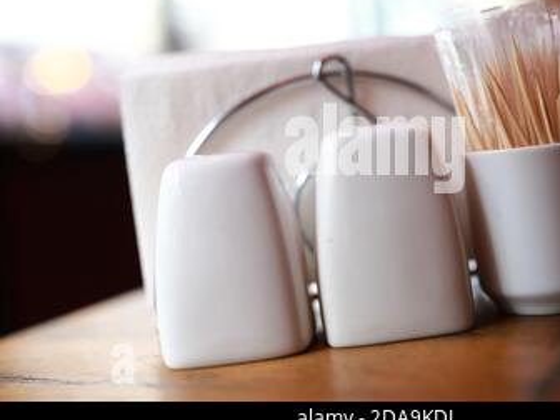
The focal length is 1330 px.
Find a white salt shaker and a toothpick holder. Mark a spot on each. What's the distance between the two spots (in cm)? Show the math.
White salt shaker: at (387, 245), depth ~ 44.3 cm
Toothpick holder: at (539, 225), depth ~ 45.4 cm
Offset in the image plane ~ 5.2 cm
Depth offset = 45.4 - 44.3 = 1.1 cm
Distance = sqrt(offset in the image plane**2 + depth offset**2) = sqrt(5.2**2 + 1.1**2) = 5.3 cm
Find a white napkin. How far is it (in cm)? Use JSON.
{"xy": [260, 124], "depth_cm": 50.5}
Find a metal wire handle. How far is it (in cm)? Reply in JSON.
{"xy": [322, 79], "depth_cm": 49.8}
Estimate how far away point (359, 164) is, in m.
0.446
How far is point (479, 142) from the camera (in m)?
0.466
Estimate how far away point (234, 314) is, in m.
0.437
